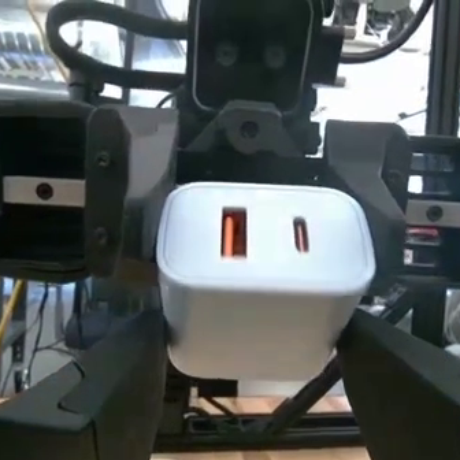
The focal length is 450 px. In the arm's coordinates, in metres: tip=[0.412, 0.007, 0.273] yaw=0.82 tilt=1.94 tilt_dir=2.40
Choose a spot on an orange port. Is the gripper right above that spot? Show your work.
Orange port: at (234, 234)
Spot straight below the gripper: (256, 361)
Offset right in the picture ≈ -0.007 m
Offset up in the picture ≈ -0.020 m, ignoring height (the point only appears above the landing spot because of the viewpoint)
Picture right, in the arm's axes = (cos(yaw), sin(yaw)) = (cos(0.82), sin(0.82)) = (0.682, 0.731)
Picture up, in the arm's axes = (-sin(yaw), cos(yaw)) = (-0.731, 0.682)
Move = offset right · picture right + offset up · picture up = -0.007 · (0.682, 0.731) + (-0.020) · (-0.731, 0.682) = (0.010, -0.019) m
Target = tip + move = (0.412, 0.007) + (0.010, -0.019) = (0.422, -0.012) m
Distance to move = √(0.010² + (-0.019)²) = 0.021 m
Lined up (within 0.02 m)? 0.021 ≥ 0.02, so no
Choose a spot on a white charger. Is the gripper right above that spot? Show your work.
White charger: at (263, 281)
Spot straight below the gripper: (256, 361)
Offset right in the picture ≈ -0.002 m
Offset up in the picture ≈ -0.028 m, ignoring height (the point only appears above the landing spot because of the viewpoint)
Picture right, in the arm's axes = (cos(yaw), sin(yaw)) = (cos(0.82), sin(0.82)) = (0.682, 0.731)
Picture up, in the arm's axes = (-sin(yaw), cos(yaw)) = (-0.731, 0.682)
Move = offset right · picture right + offset up · picture up = -0.002 · (0.682, 0.731) + (-0.028) · (-0.731, 0.682) = (0.019, -0.021) m
Target = tip + move = (0.412, 0.007) + (0.019, -0.021) = (0.431, -0.014) m
Distance to move = √(0.019² + (-0.021)²) = 0.028 m
Lined up (within 0.02 m)? 0.028 ≥ 0.02, so no
